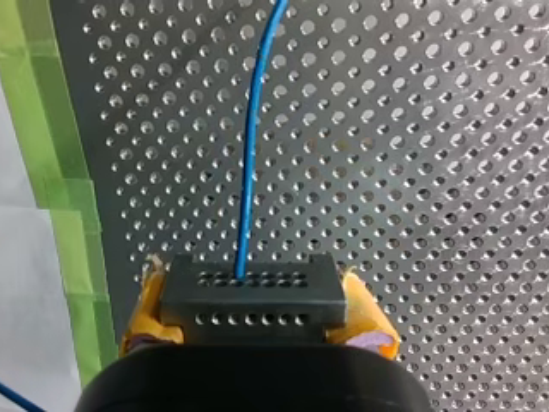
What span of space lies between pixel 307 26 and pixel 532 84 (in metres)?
0.151

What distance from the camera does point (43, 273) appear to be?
44.1 cm

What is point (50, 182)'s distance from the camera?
40.3 centimetres

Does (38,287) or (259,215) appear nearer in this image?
(259,215)

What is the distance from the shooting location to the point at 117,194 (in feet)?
1.321

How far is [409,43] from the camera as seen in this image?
34.4 centimetres

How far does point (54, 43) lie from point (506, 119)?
1.035 ft

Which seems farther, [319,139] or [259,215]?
[259,215]

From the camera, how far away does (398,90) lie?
1.172ft

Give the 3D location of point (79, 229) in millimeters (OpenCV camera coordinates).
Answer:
(-161, 19, 418)

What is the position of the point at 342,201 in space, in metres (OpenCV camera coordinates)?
(0.051, -0.003, 0.393)

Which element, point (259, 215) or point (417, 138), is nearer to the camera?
point (417, 138)

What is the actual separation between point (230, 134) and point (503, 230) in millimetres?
213

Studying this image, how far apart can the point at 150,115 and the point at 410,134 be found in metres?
0.186

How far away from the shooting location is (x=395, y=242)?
16.00 inches

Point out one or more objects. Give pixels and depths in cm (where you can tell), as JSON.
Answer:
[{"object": "tabletop", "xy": [481, 172], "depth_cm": 37.6}, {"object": "connector", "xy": [253, 297]}, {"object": "cable", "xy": [251, 145]}]

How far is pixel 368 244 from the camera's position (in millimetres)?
408

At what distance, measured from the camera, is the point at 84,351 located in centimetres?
47.0
